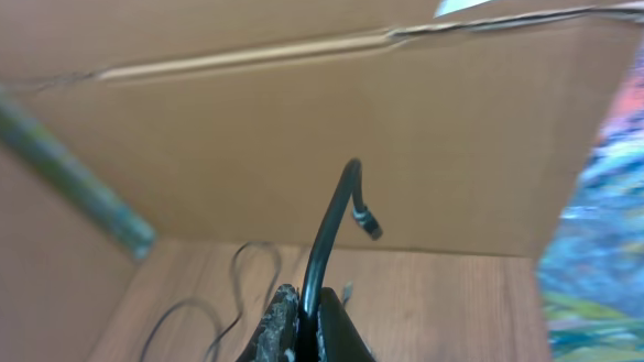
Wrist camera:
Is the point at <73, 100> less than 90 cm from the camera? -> yes
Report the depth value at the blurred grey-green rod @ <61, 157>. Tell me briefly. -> Somewhere near 64.1 cm.
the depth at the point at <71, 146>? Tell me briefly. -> Around 61.6 cm.
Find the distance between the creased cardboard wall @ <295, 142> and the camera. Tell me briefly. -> The camera is 49.3 cm from the creased cardboard wall @ <295, 142>.
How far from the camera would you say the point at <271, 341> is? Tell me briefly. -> Roughly 6.5 cm from the viewpoint.
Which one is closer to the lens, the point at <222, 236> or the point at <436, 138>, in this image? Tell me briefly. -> Closer: the point at <436, 138>
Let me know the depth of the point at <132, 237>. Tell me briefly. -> I'd say 79.4 cm.
